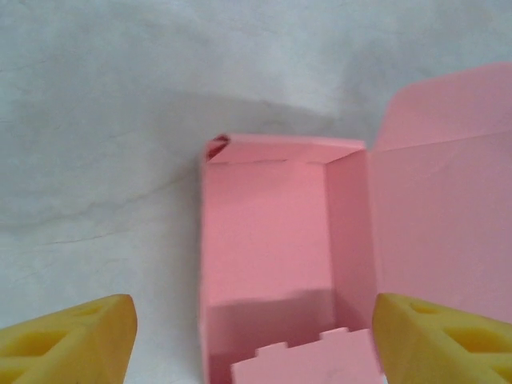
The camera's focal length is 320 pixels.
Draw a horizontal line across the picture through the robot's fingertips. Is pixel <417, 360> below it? Yes.
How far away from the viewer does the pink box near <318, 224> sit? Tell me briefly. It's 0.235m away.
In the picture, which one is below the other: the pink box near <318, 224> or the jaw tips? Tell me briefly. The jaw tips appear below the pink box near <318, 224> in the picture.
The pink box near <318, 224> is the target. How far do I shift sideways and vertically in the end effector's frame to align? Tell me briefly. It's 0.050m to the right and 0.052m down.
